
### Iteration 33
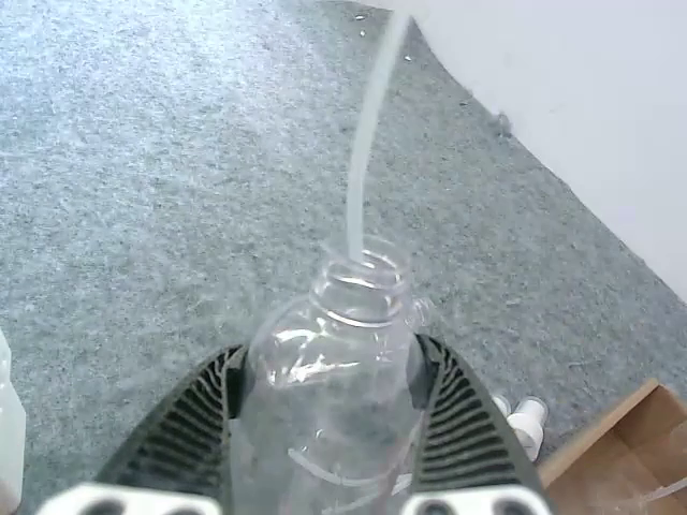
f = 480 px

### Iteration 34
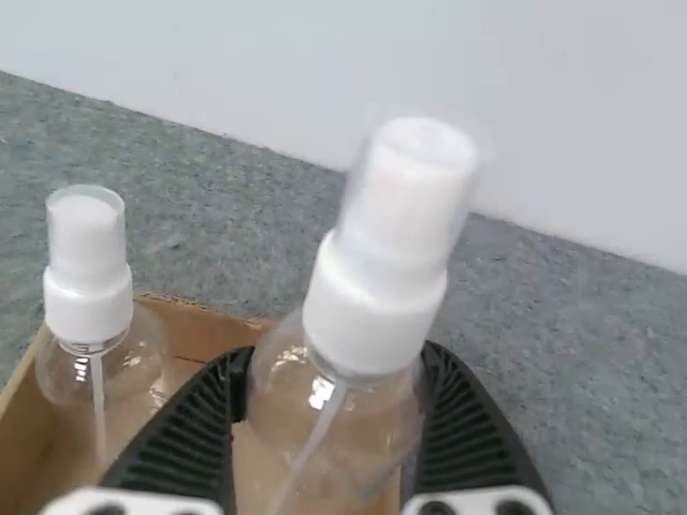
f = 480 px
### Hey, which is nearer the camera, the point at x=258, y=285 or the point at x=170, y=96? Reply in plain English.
The nearer to the camera, of the point at x=258, y=285 and the point at x=170, y=96, is the point at x=258, y=285.

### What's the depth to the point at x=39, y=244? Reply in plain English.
The depth of the point at x=39, y=244 is 37.9 centimeters.

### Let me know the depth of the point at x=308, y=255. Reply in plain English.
In this image, the depth of the point at x=308, y=255 is roughly 42.8 centimeters.

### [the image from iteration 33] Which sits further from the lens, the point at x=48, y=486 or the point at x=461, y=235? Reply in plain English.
Given the point at x=461, y=235 and the point at x=48, y=486, the farther one from the lens is the point at x=461, y=235.

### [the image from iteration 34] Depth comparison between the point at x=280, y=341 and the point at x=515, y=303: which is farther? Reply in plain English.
Measured from the camera, the farther of the point at x=280, y=341 and the point at x=515, y=303 is the point at x=515, y=303.

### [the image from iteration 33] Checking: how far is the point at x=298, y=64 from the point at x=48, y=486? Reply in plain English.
Measured in 3D, the distance from the point at x=298, y=64 to the point at x=48, y=486 is 37.7 centimeters.

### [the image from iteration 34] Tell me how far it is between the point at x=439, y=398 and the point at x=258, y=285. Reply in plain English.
Straight-line distance, the point at x=439, y=398 to the point at x=258, y=285: 30.8 centimeters.

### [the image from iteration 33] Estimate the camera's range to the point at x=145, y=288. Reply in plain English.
From where the picture was taken, the point at x=145, y=288 is about 27.1 centimeters away.

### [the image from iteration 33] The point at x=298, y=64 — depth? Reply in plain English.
In camera coordinates, the point at x=298, y=64 has a depth of 44.8 centimeters.

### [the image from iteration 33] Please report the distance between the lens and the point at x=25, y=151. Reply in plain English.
Measured from the camera, the point at x=25, y=151 is 30.5 centimeters away.

